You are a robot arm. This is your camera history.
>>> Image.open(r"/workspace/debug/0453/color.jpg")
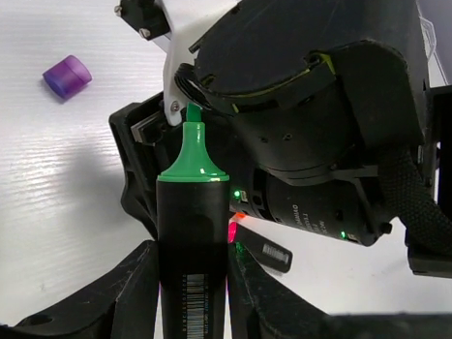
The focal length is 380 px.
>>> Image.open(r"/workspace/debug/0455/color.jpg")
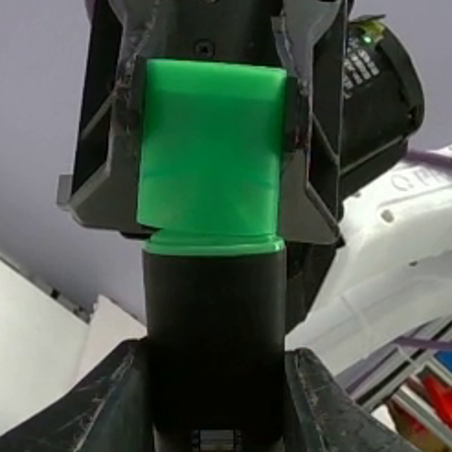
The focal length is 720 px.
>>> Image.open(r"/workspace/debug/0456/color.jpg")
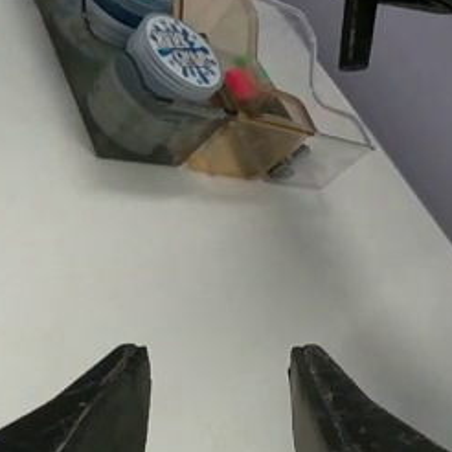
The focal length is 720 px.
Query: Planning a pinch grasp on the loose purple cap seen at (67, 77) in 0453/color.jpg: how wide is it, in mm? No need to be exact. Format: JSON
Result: {"value_mm": 35}
